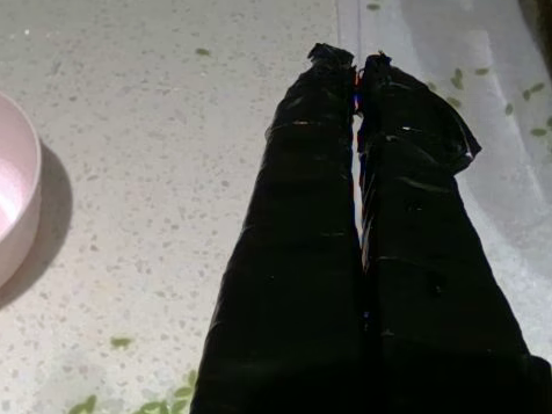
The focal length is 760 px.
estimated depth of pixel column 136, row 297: 34.1 cm.
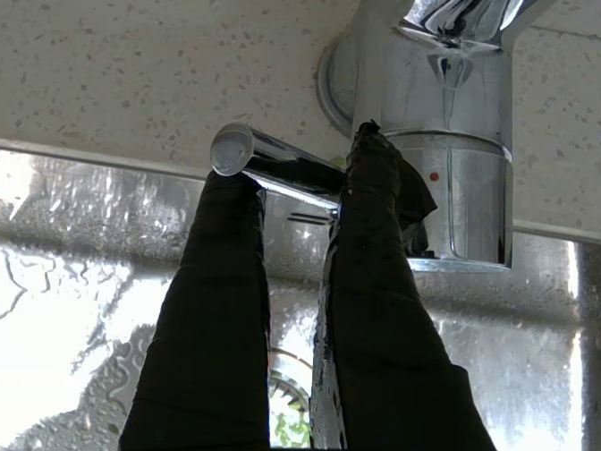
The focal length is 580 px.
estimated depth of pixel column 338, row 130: 23.2 cm.
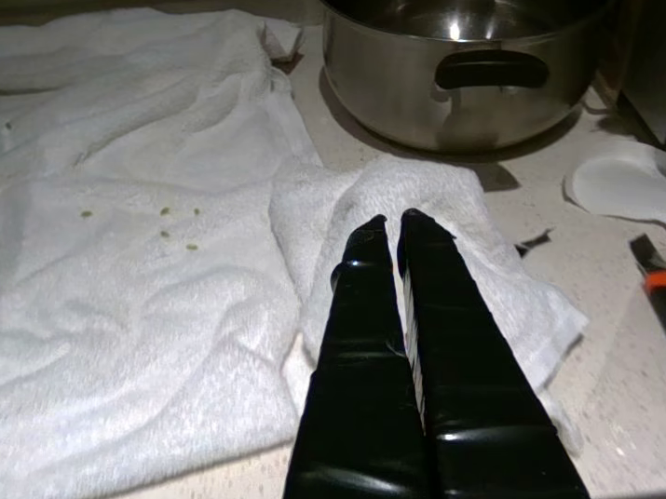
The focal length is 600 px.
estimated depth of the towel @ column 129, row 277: 42.7 cm.
